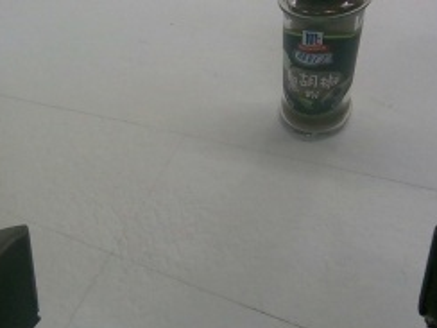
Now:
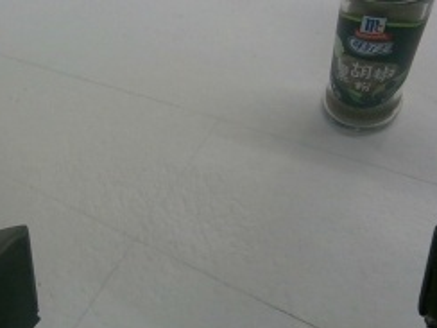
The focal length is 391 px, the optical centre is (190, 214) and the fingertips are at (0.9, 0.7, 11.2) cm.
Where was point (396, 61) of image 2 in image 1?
[339, 70]
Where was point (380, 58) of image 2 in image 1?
[323, 67]
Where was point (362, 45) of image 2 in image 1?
[306, 57]
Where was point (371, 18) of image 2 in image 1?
[310, 32]
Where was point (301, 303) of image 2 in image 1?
[272, 300]
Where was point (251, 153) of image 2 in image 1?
[216, 164]
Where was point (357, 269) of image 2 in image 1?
[321, 264]
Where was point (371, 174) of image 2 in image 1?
[329, 175]
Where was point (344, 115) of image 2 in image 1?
[300, 122]
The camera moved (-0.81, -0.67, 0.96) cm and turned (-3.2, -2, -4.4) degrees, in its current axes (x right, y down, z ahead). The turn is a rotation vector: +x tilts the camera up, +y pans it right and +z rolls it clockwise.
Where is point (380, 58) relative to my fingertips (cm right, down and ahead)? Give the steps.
Match in image 1: (323, 67)
Lens distortion: small
Without the rotation = (323, 67) rotated by (3.2, 2, 4.4) degrees = (354, 51)
Disparity in x = 354 - 380 = -26 px
Pixels from centre = 354 - 190 = 164 px
Depth = (focal length × move right - pixels from centre × move ahead) / disparity = (391 × (-0.81) - 164 × 0.96) / (-26) = (-316.71 - 157.44) / (-26) = -474.15 / (-26) = 18.2 cm
Right of the camera = (x - centre x) × depth / focal length = (380 - 190) × 18.2 / 391 = 8.8 cm
Down from the camera = (y - centre y) × depth / focal length = (58 - 214) × 18.2 / 391 = -7.3 cm
Offset = (right, down, depth) - fingertips = (8.8, -7.3, 18.2) - (0.9, 0.7, 11.2) = (7.9, -8.0, 7.0) cm
Between the fingers? no
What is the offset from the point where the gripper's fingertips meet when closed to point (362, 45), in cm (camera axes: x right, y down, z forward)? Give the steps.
Match in image 1: (306, 57)
Lens distortion: small
Without the rotation = (306, 57) rotated by (3.2, 2, 4.4) degrees = (337, 39)
Disparity in x = 337 - 362 = -25 px
Pixels from centre = 337 - 190 = 147 px
Depth = (focal length × move right - pixels from centre × move ahead) / disparity = (391 × (-0.81) - 147 × 0.96) / (-25) = (-316.71 - 141.12) / (-25) = -457.83 / (-25) = 18.3 cm
Right of the camera = (x - centre x) × depth / focal length = (362 - 190) × 18.3 / 391 = 8.1 cm
Down from the camera = (y - centre y) × depth / focal length = (45 - 214) × 18.3 / 391 = -7.9 cm
Offset = (right, down, depth) - fingertips = (8.1, -7.9, 18.3) - (0.9, 0.7, 11.2) = (7.2, -8.6, 7.1) cm
Between the fingers? no
